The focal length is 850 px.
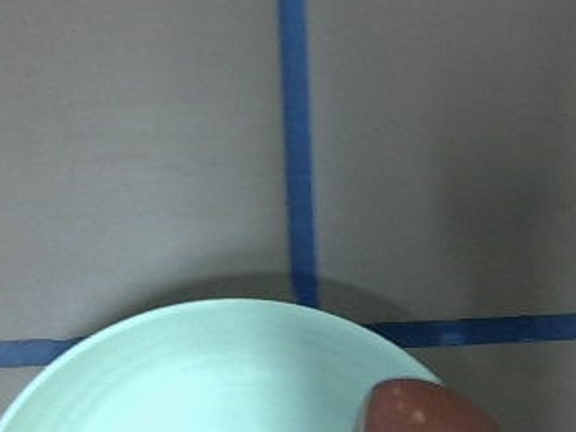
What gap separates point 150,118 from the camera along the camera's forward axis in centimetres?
31.6

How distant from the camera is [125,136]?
317mm

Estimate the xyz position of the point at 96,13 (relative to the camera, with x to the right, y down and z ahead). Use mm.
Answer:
(-69, -73, 314)

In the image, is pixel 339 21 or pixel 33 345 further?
pixel 33 345

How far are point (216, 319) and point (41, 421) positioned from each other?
0.075 m

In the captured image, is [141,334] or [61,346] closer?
[141,334]

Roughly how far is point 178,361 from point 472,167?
0.128 meters

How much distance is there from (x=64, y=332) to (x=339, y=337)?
4.23 inches

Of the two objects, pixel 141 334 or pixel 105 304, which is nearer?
pixel 141 334

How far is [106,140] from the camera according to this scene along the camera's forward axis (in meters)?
0.318

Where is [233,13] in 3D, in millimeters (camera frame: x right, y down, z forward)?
(-19, -72, 309)

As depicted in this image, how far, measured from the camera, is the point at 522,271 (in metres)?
0.308

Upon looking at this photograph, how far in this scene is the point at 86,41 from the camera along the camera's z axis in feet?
1.034

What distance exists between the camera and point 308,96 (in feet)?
1.015

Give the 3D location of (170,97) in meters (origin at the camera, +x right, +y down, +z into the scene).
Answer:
(-0.042, -0.043, 0.314)

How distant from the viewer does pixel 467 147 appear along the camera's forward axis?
30.5 centimetres

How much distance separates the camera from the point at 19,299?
0.328m

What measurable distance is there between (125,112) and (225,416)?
0.118 meters

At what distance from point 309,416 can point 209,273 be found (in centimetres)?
6.5

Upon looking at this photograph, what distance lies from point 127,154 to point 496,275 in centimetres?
14.3

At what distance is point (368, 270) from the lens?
0.314 meters

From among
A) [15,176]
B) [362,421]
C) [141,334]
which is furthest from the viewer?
[15,176]

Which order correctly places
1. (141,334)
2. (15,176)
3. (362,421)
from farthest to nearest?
(15,176) > (141,334) > (362,421)
